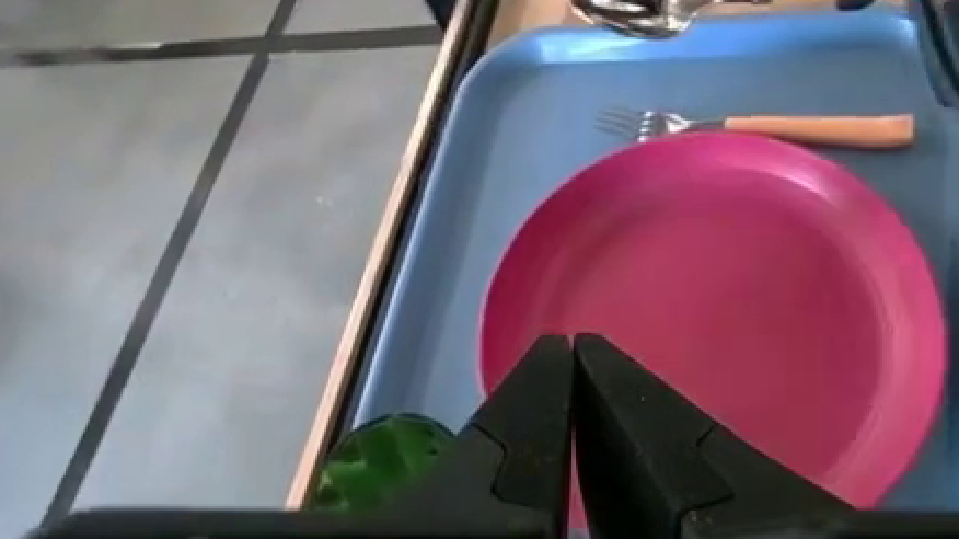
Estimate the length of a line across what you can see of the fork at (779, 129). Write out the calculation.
Actual size ~ 20.2 cm
Edge pixels: (598, 126), (913, 132)
Apparent size = sqrt((913 - 598)**2 + (132 - 126)**2) = 315 px
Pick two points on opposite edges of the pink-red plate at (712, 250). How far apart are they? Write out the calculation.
Actual size ~ 24.4 cm
Edge pixels: (522, 229), (943, 363)
Apparent size = sqrt((943 - 522)**2 + (363 - 229)**2) = 442 px
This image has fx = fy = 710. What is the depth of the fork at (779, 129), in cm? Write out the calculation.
Depth = focal length * actual size / apparent size = 710 * 20.2 / 315 = 45.5 cm
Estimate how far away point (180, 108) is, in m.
2.23
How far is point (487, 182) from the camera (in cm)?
53.1
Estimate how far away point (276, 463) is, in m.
1.49
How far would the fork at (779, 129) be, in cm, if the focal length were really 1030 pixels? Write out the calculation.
Depth = focal length * actual size / apparent size = 1030 * 20.2 / 315 = 66.1 cm
